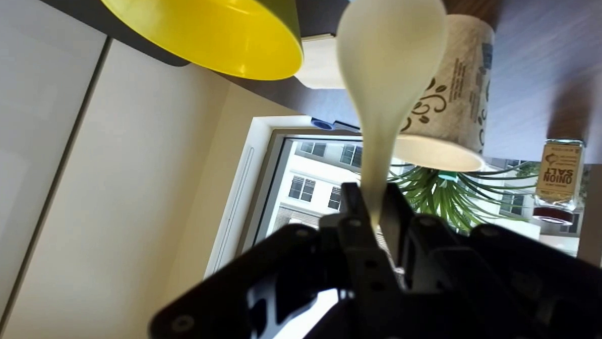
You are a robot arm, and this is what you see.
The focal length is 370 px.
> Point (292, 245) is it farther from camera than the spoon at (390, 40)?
No.
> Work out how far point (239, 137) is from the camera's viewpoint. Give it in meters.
1.786 m.
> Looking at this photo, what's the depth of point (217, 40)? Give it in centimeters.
39.0 cm.
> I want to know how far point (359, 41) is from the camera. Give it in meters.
0.140 m.
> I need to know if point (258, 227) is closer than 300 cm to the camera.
Yes.
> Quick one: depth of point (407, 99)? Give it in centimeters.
14.3 cm.
